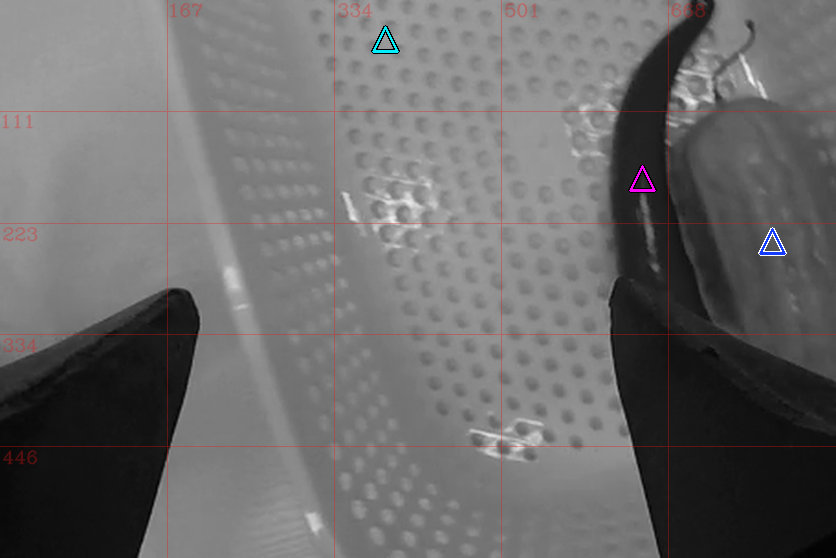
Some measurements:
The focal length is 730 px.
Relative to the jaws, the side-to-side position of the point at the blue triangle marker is 5.0 in to the right.
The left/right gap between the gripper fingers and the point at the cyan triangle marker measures 0.5 in to the left.
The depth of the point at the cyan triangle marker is 13.0 in.
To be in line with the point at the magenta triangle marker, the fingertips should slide 3.6 in to the right.
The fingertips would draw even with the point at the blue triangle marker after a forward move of 2.9 in.
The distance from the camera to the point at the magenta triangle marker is 11.2 in.
